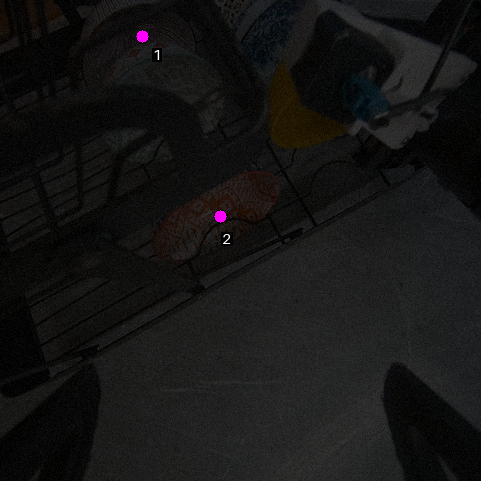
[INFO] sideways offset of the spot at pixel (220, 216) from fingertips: 2.1 centimeters left
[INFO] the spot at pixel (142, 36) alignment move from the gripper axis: 7.9 centimeters left / 10.1 centimeters up
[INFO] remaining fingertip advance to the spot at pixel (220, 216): 20.7 centimeters
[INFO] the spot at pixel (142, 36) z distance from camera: 23.7 centimeters
